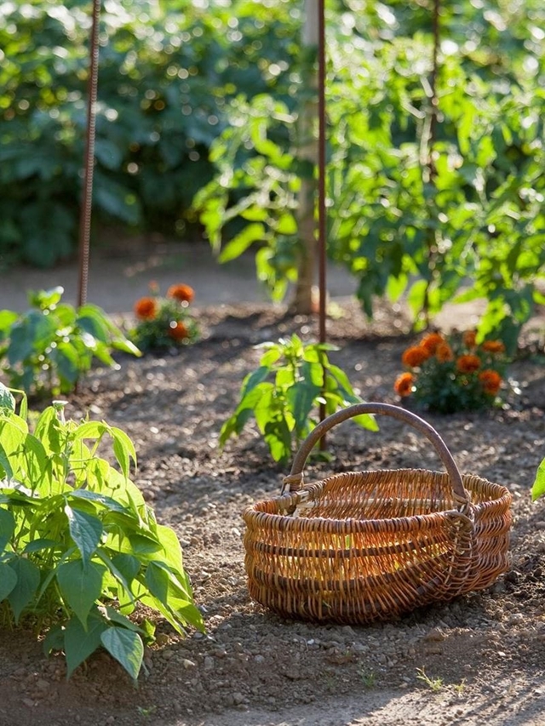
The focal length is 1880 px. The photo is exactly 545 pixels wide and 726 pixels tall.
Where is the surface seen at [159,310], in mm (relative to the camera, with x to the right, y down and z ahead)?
(-588, -275, 9781)

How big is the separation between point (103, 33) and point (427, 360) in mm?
7790

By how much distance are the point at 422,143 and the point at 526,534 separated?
4140 mm

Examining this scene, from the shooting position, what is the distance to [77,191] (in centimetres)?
1483

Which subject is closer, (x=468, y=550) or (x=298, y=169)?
(x=468, y=550)

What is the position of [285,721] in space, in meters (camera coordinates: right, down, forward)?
(0.03, 0.74, 3.87)

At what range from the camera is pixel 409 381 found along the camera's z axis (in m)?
7.42

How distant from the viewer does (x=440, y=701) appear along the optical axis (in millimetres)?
3965

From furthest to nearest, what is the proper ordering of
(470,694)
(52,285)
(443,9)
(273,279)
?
(443,9), (52,285), (273,279), (470,694)

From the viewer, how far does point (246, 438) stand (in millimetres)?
7201

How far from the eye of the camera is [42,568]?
13.6ft

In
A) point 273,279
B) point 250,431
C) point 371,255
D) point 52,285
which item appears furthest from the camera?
point 52,285

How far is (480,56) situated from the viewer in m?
13.5

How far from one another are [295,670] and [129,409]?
12.9ft

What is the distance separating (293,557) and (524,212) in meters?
4.26

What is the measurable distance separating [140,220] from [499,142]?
7.27 metres

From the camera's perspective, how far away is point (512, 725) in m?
3.78

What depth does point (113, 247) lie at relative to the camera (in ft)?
50.6

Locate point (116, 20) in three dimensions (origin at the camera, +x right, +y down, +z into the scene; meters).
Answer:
(-1.24, -2.72, 14.91)

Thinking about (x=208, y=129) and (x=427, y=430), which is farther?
(x=208, y=129)

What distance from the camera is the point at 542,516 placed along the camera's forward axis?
5.63 metres

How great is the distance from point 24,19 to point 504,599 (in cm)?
1114

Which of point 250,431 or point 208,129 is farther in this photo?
point 208,129
